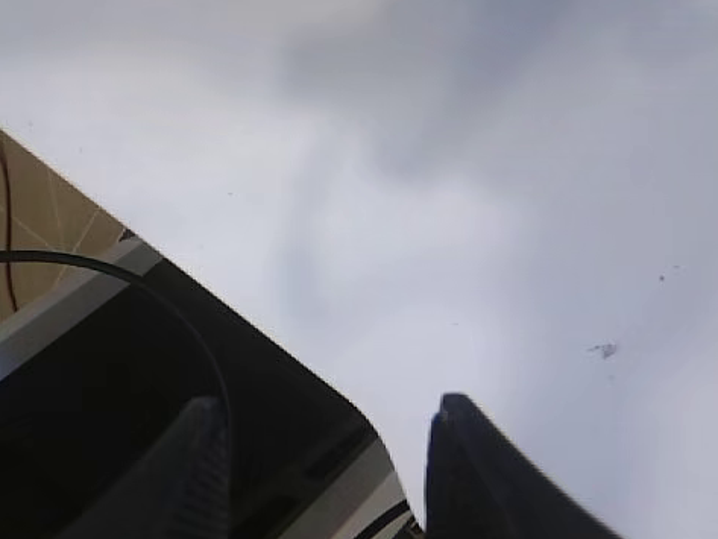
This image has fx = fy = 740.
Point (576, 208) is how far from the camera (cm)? 25.6 centimeters
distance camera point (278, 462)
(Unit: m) 0.670 meters
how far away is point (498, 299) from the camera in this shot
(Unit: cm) 26.6 centimeters
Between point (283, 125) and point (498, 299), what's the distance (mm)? 102 millimeters
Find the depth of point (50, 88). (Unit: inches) 11.8 inches
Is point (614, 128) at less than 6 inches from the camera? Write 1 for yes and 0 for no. 0
